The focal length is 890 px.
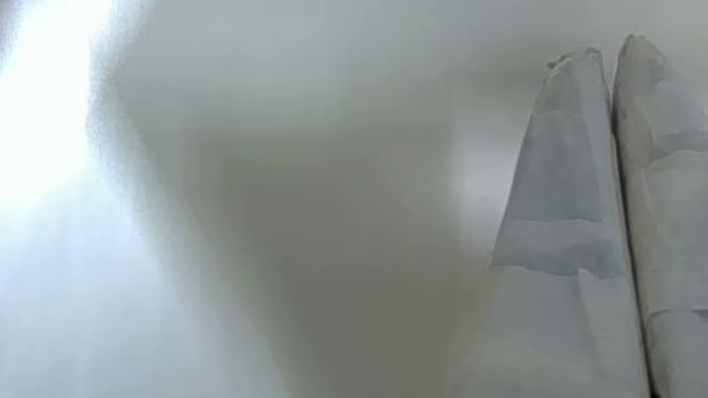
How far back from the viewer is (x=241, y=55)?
49.5 centimetres

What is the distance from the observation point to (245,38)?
0.51 metres

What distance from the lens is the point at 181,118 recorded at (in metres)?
0.47

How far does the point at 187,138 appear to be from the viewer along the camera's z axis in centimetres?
46.2

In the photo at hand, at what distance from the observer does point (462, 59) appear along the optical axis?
464 mm

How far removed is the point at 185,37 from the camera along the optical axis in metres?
0.51

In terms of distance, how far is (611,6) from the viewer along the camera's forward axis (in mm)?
481
